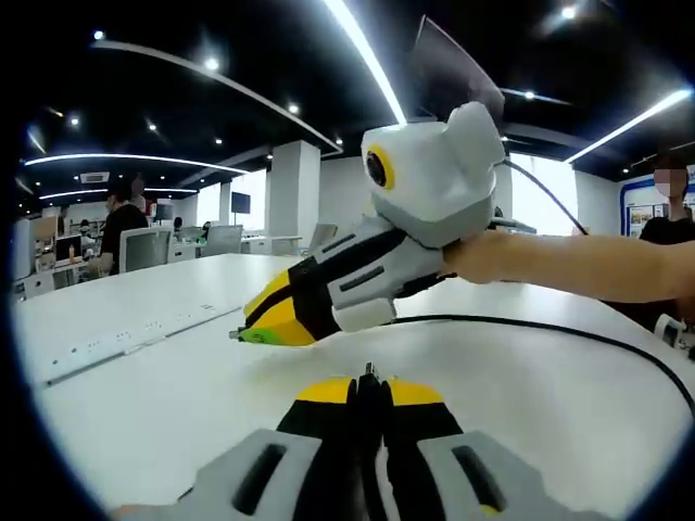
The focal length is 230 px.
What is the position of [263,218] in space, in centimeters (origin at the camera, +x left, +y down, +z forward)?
(231.0, -111.7, 480.0)

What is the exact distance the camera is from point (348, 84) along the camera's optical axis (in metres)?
2.269

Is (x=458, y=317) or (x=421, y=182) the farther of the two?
(x=458, y=317)

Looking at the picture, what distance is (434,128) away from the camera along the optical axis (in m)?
0.095

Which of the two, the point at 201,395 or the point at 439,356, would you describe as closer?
the point at 201,395

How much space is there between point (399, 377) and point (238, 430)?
4.28 inches

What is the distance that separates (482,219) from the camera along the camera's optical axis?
11.5cm

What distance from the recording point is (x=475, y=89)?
0.581 meters

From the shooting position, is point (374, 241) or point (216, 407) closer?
point (216, 407)

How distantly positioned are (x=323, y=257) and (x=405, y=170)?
0.272ft

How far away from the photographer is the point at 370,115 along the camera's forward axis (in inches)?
121.20

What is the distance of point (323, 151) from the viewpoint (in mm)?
4281

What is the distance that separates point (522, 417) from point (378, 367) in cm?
10.8

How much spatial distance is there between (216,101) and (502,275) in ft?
12.414

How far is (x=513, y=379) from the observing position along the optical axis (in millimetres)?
125

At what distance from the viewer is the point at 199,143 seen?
3107 mm

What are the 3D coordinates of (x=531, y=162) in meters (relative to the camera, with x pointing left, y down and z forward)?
(-3.459, -2.182, 3.438)
